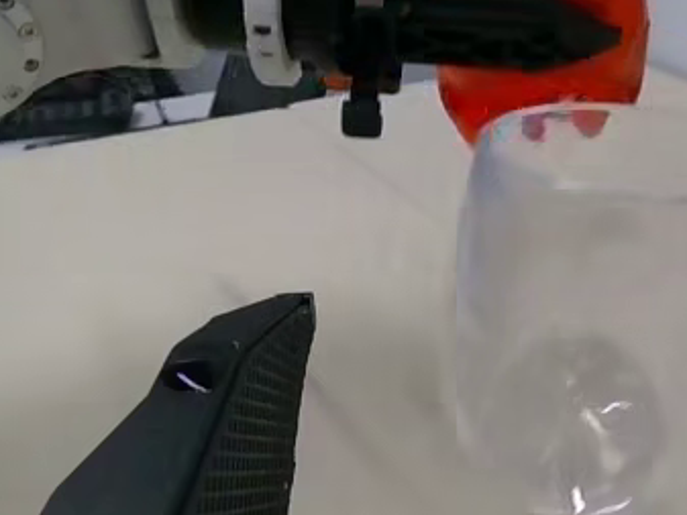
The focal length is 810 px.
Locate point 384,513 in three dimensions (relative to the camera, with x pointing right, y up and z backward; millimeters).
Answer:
(16, -96, -300)

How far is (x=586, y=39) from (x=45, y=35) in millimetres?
175

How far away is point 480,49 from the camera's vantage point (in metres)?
0.25

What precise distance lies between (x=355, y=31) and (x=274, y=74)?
0.120 feet

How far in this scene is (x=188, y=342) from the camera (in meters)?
0.08

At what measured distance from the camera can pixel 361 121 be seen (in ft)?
0.92

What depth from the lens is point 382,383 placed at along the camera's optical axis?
36.8cm

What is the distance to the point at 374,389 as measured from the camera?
1.194 feet

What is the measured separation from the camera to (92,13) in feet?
0.89

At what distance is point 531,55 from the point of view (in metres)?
0.25

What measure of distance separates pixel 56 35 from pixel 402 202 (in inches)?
12.22

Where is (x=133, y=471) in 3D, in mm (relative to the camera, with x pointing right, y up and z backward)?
(-17, -17, -67)

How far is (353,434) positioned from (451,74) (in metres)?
0.16

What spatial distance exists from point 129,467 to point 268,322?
0.03 meters

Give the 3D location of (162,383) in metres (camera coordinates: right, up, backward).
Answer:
(-0.016, -0.012, -0.076)

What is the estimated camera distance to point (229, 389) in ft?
0.25

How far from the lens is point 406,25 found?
254 mm
